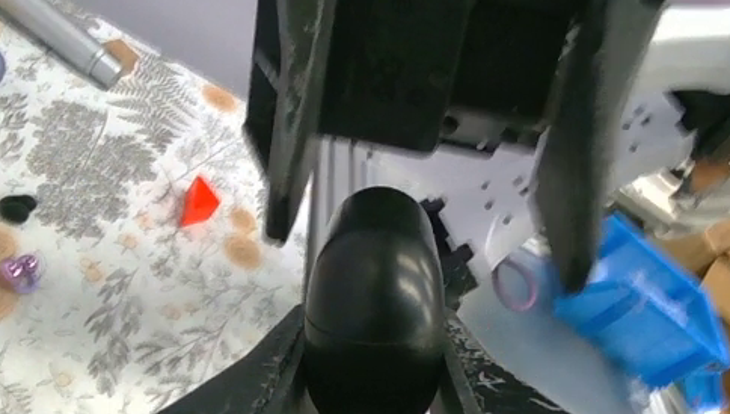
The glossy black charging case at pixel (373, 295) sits 0.101 m from the camera.
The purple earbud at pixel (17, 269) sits 0.428 m from the camera.
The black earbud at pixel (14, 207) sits 0.461 m from the camera.
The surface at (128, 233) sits 0.521 m from the camera.
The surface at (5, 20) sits 0.597 m from the camera.
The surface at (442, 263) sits 0.496 m from the camera.
